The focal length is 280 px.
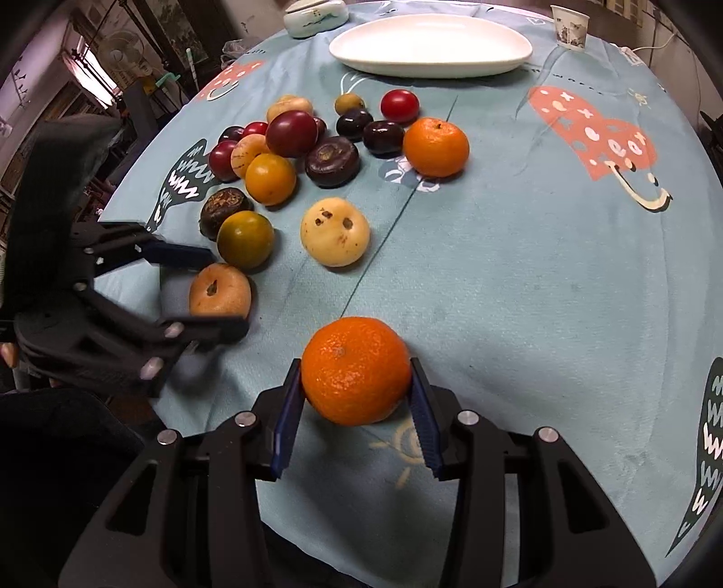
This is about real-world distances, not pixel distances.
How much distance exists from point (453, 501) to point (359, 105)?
28.6cm

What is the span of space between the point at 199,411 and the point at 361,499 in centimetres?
11.3

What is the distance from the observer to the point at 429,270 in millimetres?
149

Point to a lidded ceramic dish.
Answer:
[316, 16]

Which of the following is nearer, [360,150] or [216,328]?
[216,328]

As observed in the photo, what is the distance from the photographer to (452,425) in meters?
0.073

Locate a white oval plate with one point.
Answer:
[429, 45]

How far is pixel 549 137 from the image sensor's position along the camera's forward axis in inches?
6.29

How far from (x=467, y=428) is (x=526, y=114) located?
0.250 meters

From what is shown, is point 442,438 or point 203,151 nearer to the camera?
point 442,438

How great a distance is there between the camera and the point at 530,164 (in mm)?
157

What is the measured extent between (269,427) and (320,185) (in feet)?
0.543

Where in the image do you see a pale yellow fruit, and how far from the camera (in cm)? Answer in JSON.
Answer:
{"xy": [335, 232], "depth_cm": 13.7}

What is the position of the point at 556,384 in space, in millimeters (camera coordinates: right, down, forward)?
(101, 45, 109)

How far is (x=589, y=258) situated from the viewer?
0.126 metres

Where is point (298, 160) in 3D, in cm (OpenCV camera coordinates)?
(-4.9, -11.1, 20.6)

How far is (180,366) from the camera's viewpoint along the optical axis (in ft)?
0.533

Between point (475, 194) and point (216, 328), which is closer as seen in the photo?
point (216, 328)

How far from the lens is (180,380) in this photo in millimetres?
159

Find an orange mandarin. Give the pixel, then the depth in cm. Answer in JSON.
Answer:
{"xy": [355, 370], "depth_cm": 9.3}

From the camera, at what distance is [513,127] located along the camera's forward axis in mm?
171
